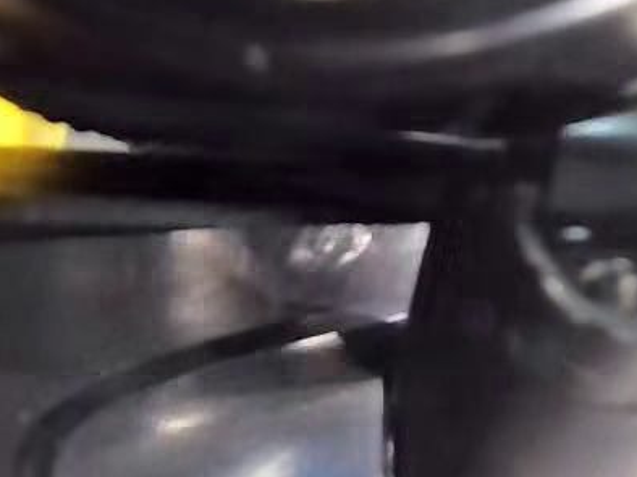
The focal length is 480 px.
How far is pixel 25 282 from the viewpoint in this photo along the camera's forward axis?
2.51 inches

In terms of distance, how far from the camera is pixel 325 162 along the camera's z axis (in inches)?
2.68

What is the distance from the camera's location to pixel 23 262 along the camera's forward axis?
63 mm

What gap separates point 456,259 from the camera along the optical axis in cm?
6.1

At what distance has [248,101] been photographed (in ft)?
0.174

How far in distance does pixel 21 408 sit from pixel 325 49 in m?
0.064

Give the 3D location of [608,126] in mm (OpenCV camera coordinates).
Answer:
(33, -13, 55)

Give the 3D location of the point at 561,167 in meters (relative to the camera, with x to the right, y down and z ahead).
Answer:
(0.027, -0.008, 0.054)

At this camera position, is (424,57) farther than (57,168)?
No

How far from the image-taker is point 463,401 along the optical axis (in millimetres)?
59

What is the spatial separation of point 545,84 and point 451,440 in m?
0.045

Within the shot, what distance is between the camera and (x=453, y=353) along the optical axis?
61 mm

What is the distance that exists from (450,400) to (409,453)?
1.6 centimetres

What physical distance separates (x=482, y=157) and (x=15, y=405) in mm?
72

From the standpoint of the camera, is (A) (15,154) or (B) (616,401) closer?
(B) (616,401)

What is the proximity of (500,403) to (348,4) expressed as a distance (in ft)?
0.150

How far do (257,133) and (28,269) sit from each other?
35 mm

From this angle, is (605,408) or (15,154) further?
(15,154)

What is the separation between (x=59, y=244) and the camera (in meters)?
0.063

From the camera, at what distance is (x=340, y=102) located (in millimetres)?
53

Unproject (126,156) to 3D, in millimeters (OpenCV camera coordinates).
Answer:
(-29, -12, 75)
